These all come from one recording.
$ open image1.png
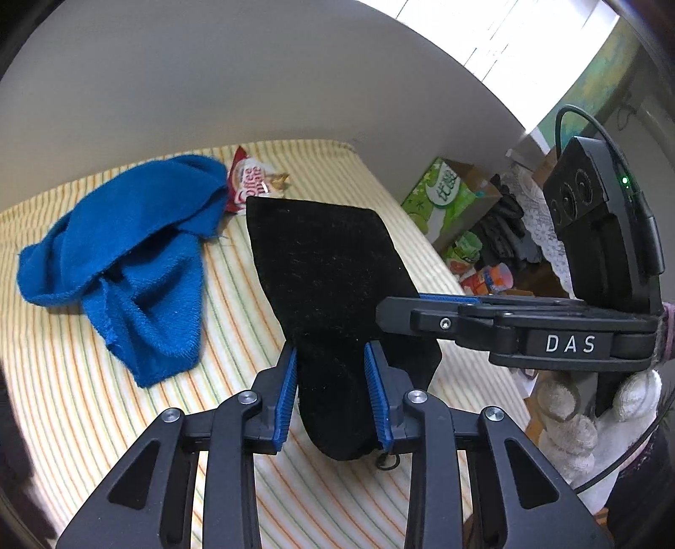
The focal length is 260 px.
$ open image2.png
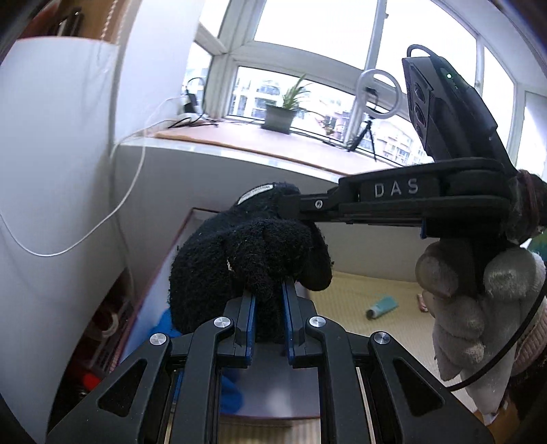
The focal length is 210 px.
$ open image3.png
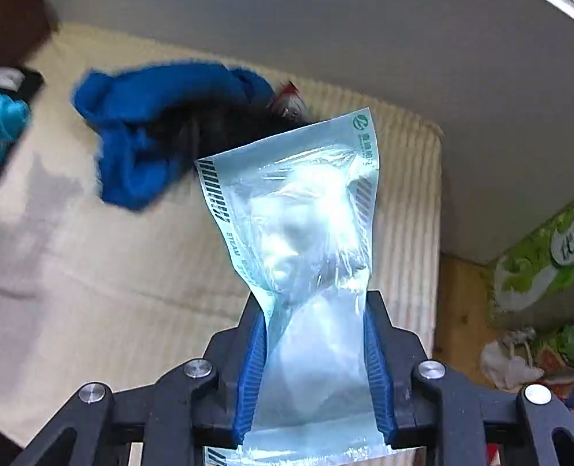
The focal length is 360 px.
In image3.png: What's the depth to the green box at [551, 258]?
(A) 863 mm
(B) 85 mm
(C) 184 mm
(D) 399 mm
(D) 399 mm
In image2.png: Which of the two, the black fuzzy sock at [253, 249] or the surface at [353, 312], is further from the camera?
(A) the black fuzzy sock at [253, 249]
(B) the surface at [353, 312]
(B) the surface at [353, 312]
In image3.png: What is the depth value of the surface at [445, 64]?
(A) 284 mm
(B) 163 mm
(A) 284 mm
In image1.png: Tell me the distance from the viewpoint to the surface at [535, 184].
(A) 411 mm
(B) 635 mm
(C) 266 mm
(B) 635 mm
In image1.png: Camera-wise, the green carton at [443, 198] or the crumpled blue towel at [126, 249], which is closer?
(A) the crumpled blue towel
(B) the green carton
(A) the crumpled blue towel
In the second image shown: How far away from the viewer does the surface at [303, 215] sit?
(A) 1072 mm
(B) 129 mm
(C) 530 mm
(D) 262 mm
(B) 129 mm
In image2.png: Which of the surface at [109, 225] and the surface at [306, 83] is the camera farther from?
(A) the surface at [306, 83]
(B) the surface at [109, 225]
(A) the surface at [306, 83]
